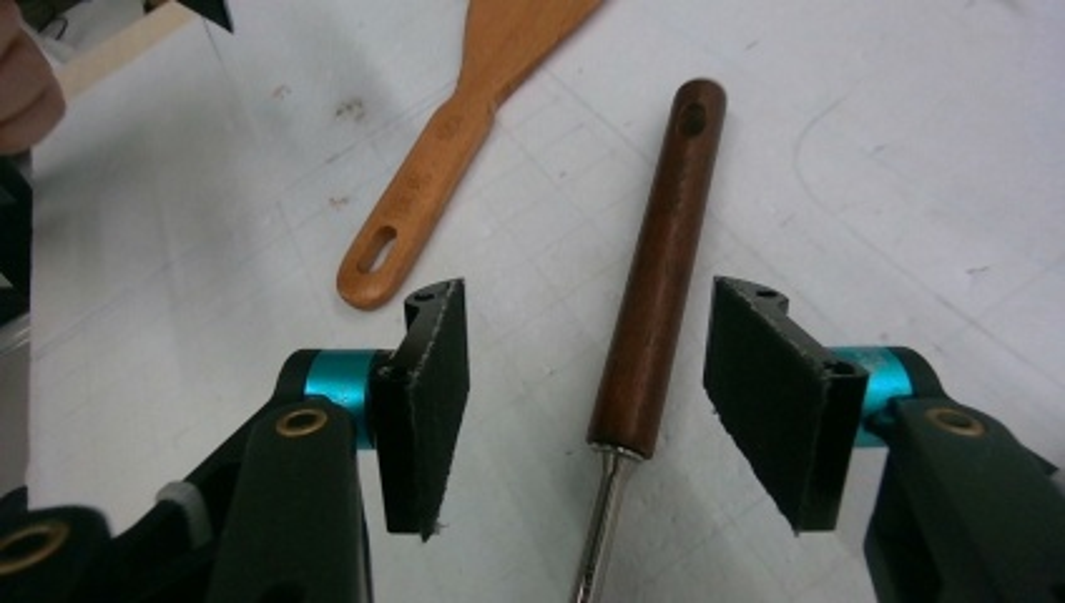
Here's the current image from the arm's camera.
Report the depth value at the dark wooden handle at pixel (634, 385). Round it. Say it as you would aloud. fourteen centimetres
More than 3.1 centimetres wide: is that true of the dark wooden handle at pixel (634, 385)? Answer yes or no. no
